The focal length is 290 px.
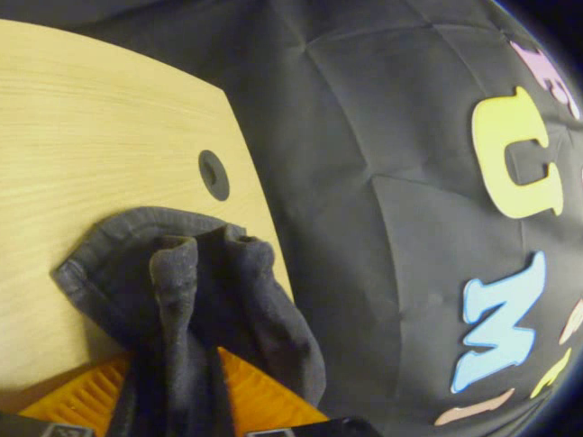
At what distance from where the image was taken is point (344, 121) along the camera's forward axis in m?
0.627

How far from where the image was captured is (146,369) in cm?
10.1

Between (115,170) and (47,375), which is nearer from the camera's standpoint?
(47,375)

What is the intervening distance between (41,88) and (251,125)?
1.875 feet

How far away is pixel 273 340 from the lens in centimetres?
14.1

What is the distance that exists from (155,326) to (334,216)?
1.767ft

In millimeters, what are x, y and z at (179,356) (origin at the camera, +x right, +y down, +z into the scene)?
(-42, 65, 100)

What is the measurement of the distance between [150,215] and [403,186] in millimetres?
587

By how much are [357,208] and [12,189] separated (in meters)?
0.610

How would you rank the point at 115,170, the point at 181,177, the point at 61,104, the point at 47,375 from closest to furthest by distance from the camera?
the point at 47,375 → the point at 61,104 → the point at 115,170 → the point at 181,177

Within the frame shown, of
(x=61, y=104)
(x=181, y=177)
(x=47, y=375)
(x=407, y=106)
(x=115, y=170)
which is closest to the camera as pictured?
(x=47, y=375)

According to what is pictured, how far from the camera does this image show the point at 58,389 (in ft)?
0.200

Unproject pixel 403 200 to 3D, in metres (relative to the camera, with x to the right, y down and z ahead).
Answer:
(0.258, -0.047, 0.620)

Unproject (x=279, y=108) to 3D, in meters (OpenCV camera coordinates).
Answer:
(-0.009, -0.289, 0.637)

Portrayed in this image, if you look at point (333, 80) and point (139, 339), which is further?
point (333, 80)

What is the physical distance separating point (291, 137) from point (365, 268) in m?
0.364

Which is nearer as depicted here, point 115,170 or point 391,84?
point 115,170

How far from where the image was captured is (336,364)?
2.128 ft

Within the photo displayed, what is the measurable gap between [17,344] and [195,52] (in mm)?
850

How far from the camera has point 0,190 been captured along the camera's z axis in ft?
0.225

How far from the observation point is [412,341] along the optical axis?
2.065 ft

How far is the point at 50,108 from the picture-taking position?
0.328 feet

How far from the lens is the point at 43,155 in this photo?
0.094 meters
